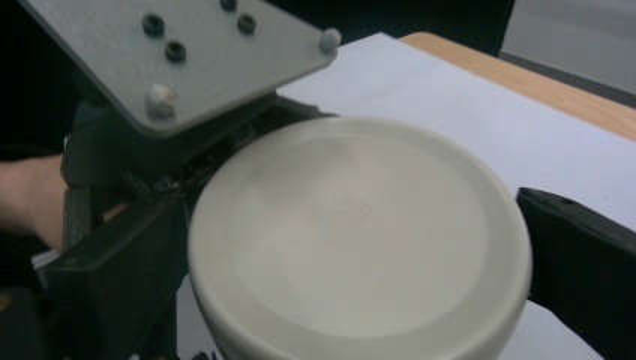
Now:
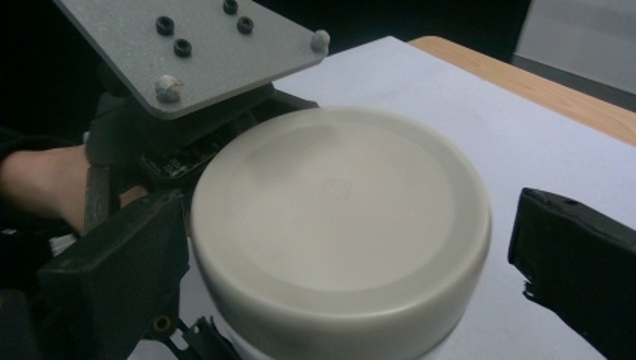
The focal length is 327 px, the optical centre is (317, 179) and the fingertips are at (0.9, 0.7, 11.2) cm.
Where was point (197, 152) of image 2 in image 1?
[190, 166]
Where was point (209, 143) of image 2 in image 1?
[203, 156]
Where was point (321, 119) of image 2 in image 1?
[330, 130]
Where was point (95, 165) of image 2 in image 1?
[73, 187]
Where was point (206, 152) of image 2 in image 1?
[200, 166]
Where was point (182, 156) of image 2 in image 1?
[174, 172]
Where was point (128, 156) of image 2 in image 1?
[112, 174]
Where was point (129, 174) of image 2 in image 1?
[114, 193]
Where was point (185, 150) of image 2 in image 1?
[177, 166]
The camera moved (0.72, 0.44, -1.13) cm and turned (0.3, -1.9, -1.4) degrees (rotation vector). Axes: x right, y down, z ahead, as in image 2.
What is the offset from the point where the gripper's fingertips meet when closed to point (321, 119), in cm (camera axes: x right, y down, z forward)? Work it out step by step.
Match in image 1: (330, 130)
Lens distortion: small
Corrected for the turn = (330, 130) rotated by (-0.3, 1.9, 1.4) degrees = (342, 132)
Parallax in x = 342 - 321 = 21 px
Pixels from centre = 342 - 317 = 25 px
Depth = (focal length · move right - pixels from centre · move ahead) / parallax = (327 · 0.72 - 25 · (-1.13)) / 21 = (235.44 - (-28.25)) / 21 = 263.69 / 21 = 12.6 cm
Right of the camera = (x - centre x) · depth / focal length = (321 - 317) · 12.6 / 327 = 0.2 cm
Down from the camera = (y - centre y) · depth / focal length = (119 - 179) · 12.6 / 327 = -2.3 cm
Offset = (right, down, depth) - fingertips = (0.2, -2.3, 12.6) - (0.9, 0.7, 11.2) = (-0.7, -3.0, 1.4) cm
Would the fingertips close on that exact spot? no
